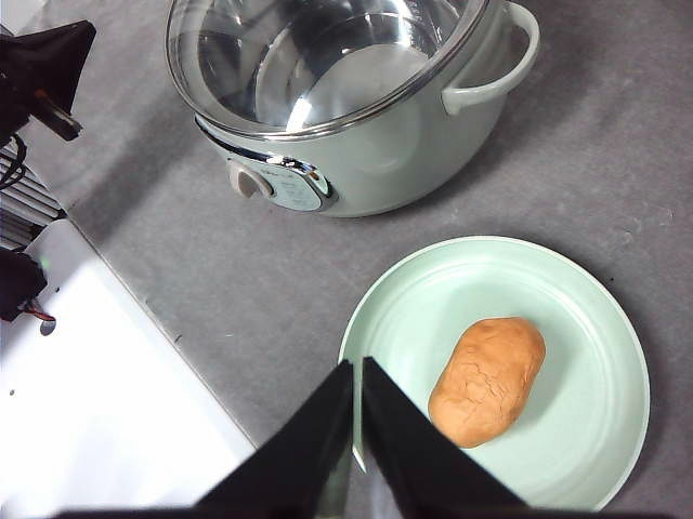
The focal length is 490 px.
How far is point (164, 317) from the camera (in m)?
0.452
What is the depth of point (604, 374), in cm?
32.2
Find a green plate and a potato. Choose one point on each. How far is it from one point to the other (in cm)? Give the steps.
Green plate: pixel (569, 453), depth ≈ 31.4 cm
Potato: pixel (480, 394), depth ≈ 29.4 cm
Offset across the image ≈ 7.5 cm
Depth offset = 31.4 - 29.4 = 2.0 cm
Total distance = √(offset across the image² + depth offset²) = √(7.5² + 2.0²) = 7.8 cm
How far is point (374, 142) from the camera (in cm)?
31.4
